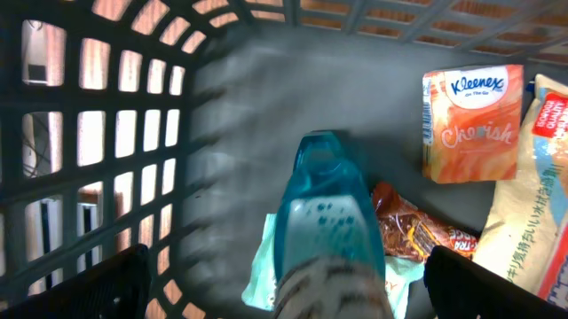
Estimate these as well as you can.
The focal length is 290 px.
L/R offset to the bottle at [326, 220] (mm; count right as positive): 13
